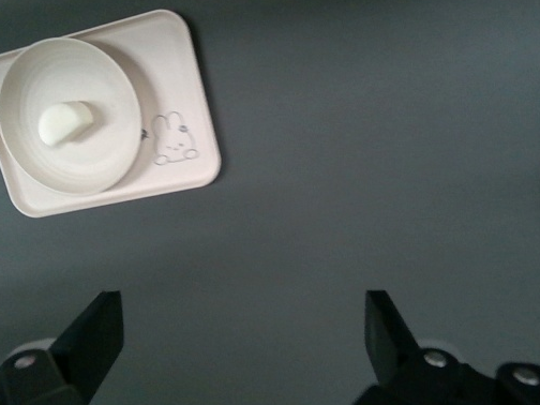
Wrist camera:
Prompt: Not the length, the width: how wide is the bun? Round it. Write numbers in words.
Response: Four centimetres.

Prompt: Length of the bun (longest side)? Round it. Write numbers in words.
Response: Six centimetres.

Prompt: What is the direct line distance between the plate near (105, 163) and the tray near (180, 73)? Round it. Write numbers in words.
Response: Sixteen centimetres.

